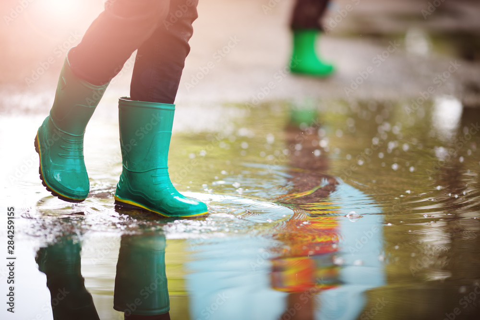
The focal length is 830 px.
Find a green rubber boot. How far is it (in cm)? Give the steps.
Pixel: (66, 136)
Endpoints: (59, 197), (66, 54)
Apparent span = sqrt((66 - 59)**2 + (197 - 54)**2) = 143 px
Actual span ~ 24.0 cm
Depth = focal length * actual span / apparent span = 830 * 24.0 / 143 = 139.3 cm
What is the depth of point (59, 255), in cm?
119.3
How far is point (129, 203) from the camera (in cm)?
143.8
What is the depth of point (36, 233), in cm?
126.6
